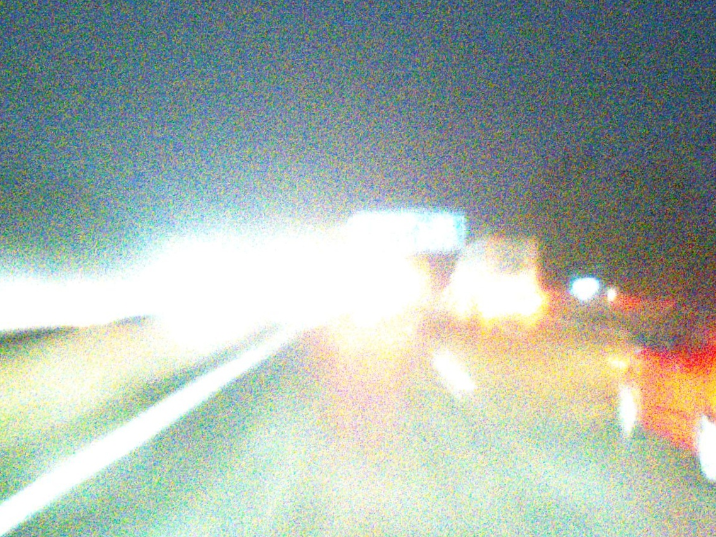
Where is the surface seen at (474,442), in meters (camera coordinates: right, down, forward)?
(1.14, 1.63, 9.91)

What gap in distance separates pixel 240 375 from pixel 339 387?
2892 mm

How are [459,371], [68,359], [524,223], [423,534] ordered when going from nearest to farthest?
1. [423,534]
2. [68,359]
3. [459,371]
4. [524,223]

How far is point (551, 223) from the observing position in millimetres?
51055

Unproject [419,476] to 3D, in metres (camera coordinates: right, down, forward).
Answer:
(0.49, 1.60, 8.15)

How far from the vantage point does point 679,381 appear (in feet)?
28.6

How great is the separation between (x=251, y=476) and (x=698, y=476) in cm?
365

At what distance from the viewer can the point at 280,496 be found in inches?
290

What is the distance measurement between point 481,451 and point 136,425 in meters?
3.75

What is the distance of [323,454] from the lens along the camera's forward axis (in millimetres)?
9022

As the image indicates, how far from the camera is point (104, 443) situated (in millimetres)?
9415

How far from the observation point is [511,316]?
168 ft

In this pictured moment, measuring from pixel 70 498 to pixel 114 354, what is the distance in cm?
667

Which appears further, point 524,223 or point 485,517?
point 524,223

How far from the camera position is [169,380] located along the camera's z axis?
15.5 meters

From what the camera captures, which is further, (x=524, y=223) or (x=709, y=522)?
(x=524, y=223)

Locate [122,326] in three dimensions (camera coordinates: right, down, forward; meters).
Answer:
(-3.34, 0.78, 14.54)

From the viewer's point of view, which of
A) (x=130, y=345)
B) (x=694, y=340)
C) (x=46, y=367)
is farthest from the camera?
(x=130, y=345)

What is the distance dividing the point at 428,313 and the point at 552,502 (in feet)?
84.5

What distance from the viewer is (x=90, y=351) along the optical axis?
12861 mm

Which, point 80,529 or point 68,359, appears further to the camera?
point 68,359

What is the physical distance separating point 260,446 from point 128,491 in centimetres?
232

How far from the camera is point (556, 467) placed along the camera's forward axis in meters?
8.67
